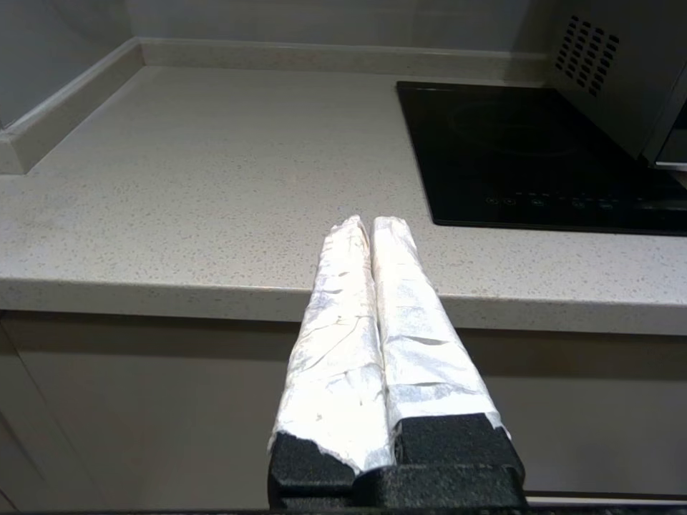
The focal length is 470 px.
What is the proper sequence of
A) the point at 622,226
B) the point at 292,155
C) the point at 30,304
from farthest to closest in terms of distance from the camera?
the point at 292,155, the point at 622,226, the point at 30,304

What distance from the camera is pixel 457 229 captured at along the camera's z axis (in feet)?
1.634

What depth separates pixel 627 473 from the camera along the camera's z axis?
2.174 feet

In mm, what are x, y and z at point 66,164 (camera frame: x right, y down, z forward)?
(-341, -114, 561)

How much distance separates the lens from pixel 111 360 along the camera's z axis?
0.515 meters

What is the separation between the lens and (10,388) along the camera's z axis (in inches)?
21.89

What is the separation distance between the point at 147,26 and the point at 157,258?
62.3 centimetres

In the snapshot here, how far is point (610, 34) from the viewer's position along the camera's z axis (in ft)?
2.129

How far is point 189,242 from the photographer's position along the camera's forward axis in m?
0.458

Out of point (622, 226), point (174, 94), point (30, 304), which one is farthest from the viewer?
point (174, 94)

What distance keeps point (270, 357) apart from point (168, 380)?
0.133m

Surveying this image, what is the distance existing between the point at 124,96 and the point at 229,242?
1.481 feet

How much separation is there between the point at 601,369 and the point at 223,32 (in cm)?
81.0

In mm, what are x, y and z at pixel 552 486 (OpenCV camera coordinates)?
(303, 333, 687)

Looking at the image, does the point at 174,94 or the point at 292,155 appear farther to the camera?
the point at 174,94

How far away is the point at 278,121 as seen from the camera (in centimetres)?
69.6

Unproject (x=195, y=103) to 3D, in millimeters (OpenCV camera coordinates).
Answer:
(-236, -246, 737)

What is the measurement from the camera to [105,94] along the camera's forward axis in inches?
28.79

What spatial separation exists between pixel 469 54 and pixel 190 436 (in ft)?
2.590

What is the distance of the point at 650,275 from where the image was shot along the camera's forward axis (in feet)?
1.497

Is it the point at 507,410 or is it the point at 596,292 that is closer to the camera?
the point at 596,292

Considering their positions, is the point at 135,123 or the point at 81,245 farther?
the point at 135,123

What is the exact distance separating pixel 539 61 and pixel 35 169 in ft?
2.720
